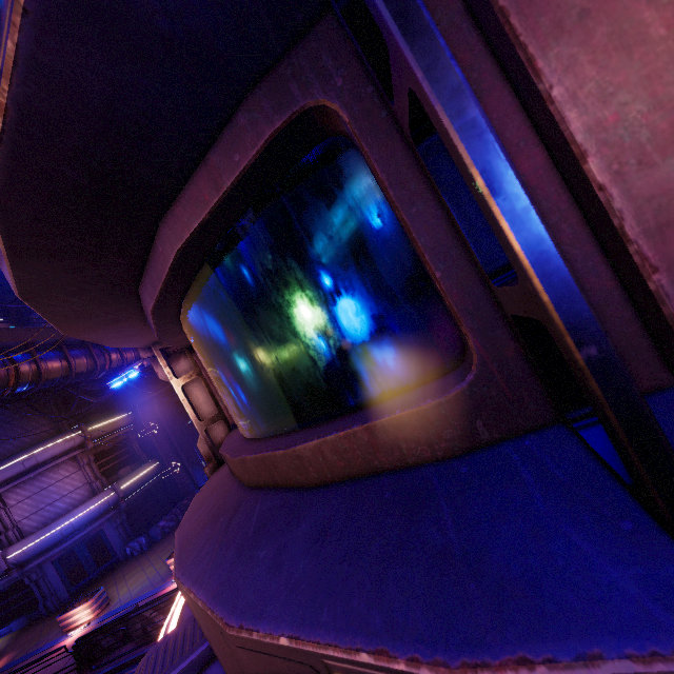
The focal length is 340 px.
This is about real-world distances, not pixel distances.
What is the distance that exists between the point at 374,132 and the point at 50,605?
99.1 ft

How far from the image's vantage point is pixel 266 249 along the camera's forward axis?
59.5 inches

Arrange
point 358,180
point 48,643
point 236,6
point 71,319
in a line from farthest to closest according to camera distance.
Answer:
point 48,643 → point 71,319 → point 358,180 → point 236,6

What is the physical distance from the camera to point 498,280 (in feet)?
2.96

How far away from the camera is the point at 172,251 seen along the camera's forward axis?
1563 mm

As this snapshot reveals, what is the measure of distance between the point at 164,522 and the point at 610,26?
29.4m

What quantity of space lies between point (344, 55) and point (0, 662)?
95.0ft

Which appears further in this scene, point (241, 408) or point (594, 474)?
point (241, 408)

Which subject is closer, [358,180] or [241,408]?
[358,180]

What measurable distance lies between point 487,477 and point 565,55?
3.47 ft

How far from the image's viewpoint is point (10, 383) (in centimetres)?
1327

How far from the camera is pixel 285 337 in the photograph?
1.60 meters

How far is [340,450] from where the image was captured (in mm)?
1365

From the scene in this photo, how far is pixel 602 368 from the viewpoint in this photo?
1.95 feet

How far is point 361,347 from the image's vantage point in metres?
1.41

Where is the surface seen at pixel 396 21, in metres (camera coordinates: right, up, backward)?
(0.11, 0.56, -0.60)

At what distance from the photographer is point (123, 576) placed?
19.4 m

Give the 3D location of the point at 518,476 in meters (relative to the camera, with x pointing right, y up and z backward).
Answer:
(0.50, -0.38, -0.92)

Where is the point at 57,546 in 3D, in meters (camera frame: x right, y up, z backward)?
(-16.68, -12.47, -20.11)

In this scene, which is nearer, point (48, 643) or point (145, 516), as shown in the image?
point (48, 643)

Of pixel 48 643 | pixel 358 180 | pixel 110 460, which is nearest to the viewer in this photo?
pixel 358 180

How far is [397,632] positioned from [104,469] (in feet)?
99.7

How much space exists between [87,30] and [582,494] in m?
1.64
